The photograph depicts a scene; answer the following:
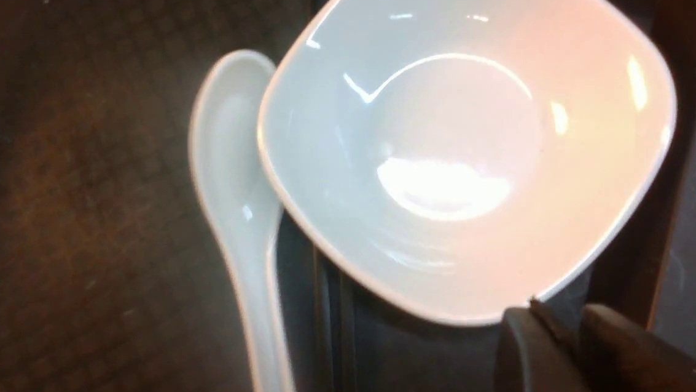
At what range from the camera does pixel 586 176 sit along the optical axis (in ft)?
0.639

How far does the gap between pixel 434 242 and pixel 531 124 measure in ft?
0.201

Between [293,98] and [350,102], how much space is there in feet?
0.084

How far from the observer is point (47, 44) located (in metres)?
0.268

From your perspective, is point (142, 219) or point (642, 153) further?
point (142, 219)

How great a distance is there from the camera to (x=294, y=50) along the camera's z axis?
21.3cm

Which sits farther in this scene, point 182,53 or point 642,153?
point 182,53

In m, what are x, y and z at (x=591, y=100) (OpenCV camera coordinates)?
(0.088, -0.035, 0.202)

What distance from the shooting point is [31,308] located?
0.240 meters

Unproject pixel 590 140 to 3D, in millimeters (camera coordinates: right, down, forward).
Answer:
(86, -20, 199)

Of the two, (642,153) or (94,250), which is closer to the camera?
(642,153)

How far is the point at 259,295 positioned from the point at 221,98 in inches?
3.43

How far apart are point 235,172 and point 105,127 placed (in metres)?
0.067

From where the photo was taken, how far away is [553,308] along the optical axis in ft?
0.683

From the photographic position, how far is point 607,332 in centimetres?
9.6

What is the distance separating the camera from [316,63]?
0.217 meters

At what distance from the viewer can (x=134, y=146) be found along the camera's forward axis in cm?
25.0

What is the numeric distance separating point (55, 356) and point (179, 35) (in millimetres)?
150

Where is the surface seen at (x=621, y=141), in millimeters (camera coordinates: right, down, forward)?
(92, -18, 189)

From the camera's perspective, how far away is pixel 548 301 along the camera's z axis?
0.209 meters
